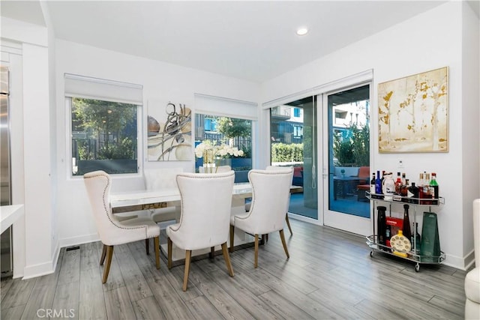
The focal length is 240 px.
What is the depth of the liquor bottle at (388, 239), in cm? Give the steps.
Edges: (389, 224), (388, 250)
True size ≈ 29.0 cm
Size in the image = √((389 - 388)² + (250 - 224)²) = 26 px
Depth = focal length · true size / size in the image = 240 · 29.0 / 26 = 267.7 cm
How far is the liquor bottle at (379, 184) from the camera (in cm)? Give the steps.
Edges: (378, 170), (378, 194)
True size ≈ 28.2 cm
Size in the image = 194 - 170 = 24 px
Depth = focal length · true size / size in the image = 240 · 28.2 / 24 = 282.0 cm
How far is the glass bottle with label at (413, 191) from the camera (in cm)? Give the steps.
Edges: (412, 182), (414, 203)
True size ≈ 21.4 cm
Size in the image = √((414 - 412)² + (203 - 182)²) = 21 px
Depth = focal length · true size / size in the image = 240 · 21.4 / 21 = 244.6 cm
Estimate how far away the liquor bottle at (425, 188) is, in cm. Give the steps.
Edges: (424, 171), (425, 204)
True size ≈ 32.6 cm
Size in the image = √((425 - 424)² + (204 - 171)²) = 33 px
Depth = focal length · true size / size in the image = 240 · 32.6 / 33 = 237.1 cm
